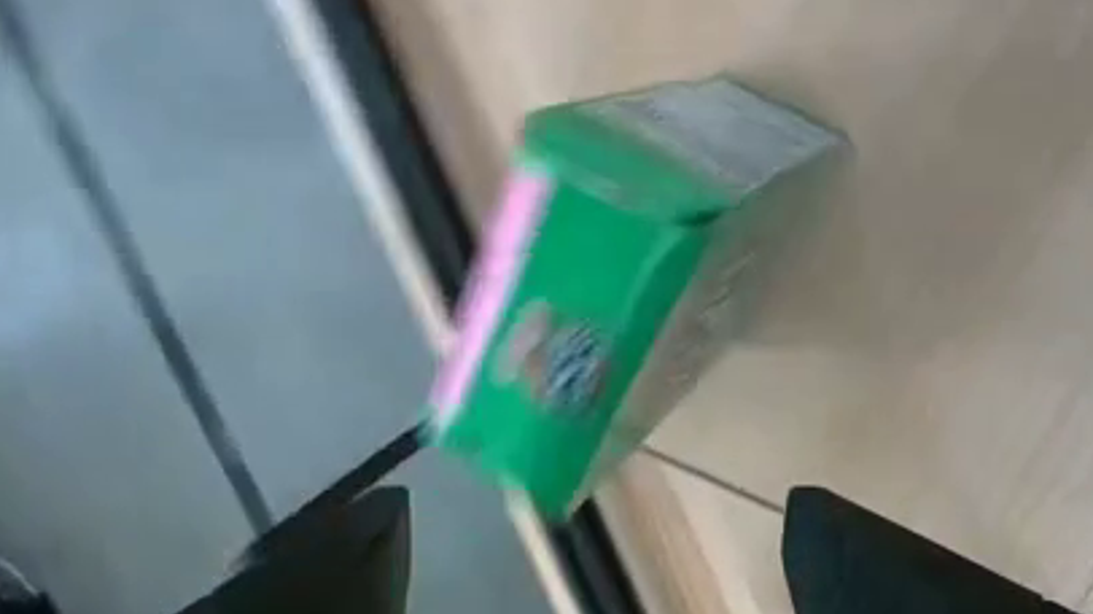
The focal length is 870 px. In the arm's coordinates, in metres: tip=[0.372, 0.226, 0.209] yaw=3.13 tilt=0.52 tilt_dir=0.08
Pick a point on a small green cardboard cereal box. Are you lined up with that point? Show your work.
Small green cardboard cereal box: pixel (604, 292)
Going straight down, the gripper lands at: (866, 244)
Gap right in the picture ≈ -0.021 m
Gap up in the picture ≈ 0.017 m, ignoring height (the point only appears below the landing spot because of the viewpoint)
Picture right, in the arm's axes = (cos(yaw), sin(yaw)) = (cos(3.13), sin(3.13)) = (-1.000, 0.012)
Picture up, in the arm's axes = (-sin(yaw), cos(yaw)) = (-0.012, -1.000)
Move = gap right * picture right + gap up * picture up = -0.021 * (-1.000, 0.012) + 0.017 * (-0.012, -1.000) = (0.021, -0.017) m
New position = tip + move = (0.372, 0.226) + (0.021, -0.017) = (0.393, 0.209) m
Length of the move = sqrt(0.021^2 + (-0.017)^2) = 0.027 m
Lined up (within 0.02 m)? 0.027 >= 0.02, so no
